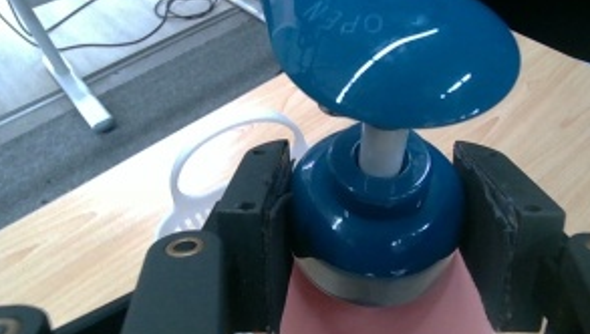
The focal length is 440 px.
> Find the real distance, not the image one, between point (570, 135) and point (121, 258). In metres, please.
0.424 m
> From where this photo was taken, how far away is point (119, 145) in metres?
1.421 m
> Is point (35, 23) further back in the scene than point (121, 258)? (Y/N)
Y
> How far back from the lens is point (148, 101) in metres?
1.549 m
